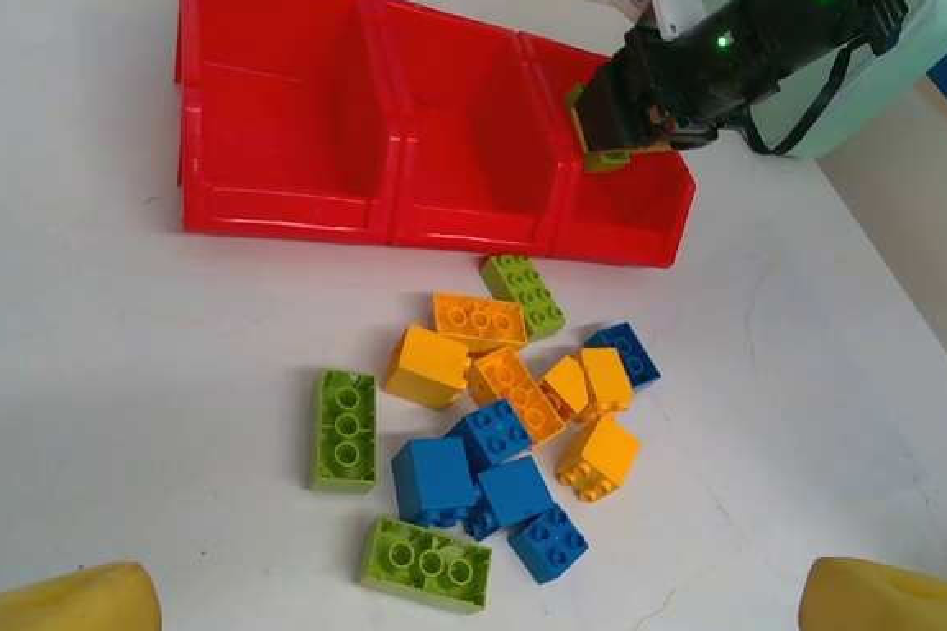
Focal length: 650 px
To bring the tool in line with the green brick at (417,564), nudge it left.
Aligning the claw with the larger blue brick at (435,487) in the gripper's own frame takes 19 mm to the left and 133 mm down.
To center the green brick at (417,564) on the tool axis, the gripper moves 27 mm to the left and 158 mm down.
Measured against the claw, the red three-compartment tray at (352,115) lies left.
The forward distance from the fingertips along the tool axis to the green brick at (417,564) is 171 mm.
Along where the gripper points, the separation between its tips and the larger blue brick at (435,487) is 200 mm.
